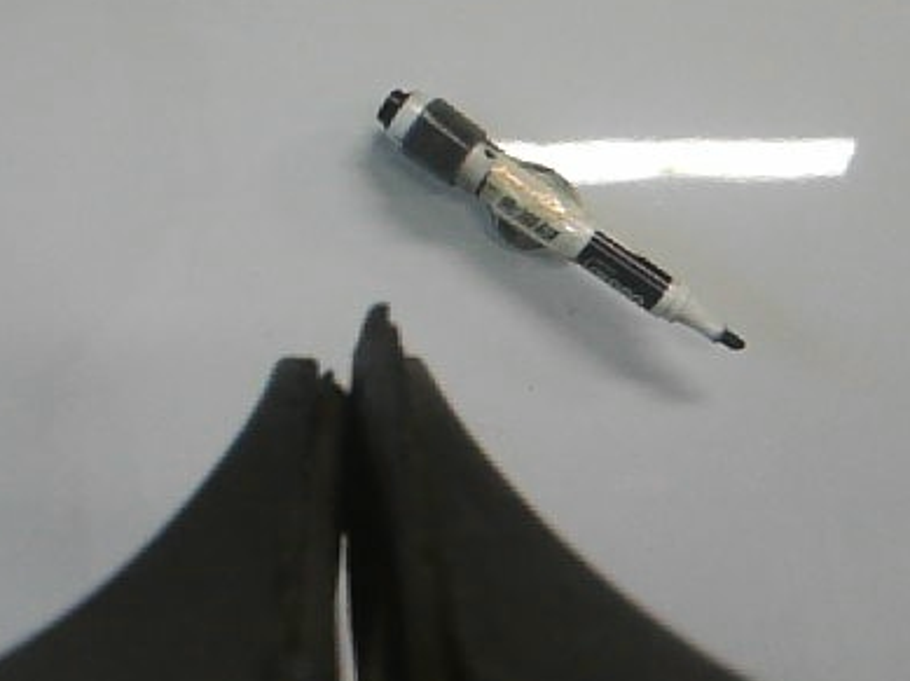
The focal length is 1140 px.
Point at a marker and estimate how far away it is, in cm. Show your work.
Location: (532, 204)
Edge pixels: (382, 108), (743, 344)
Size in the image = sqrt((743 - 382)^2 + (344 - 108)^2) = 431 px
True size: about 13.8 cm
Distance = focal length * true size / size in the image = 1140 * 13.8 / 431 = 36.5 cm
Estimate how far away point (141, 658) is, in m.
0.06
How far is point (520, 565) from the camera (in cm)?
8.0
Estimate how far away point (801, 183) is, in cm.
39.4
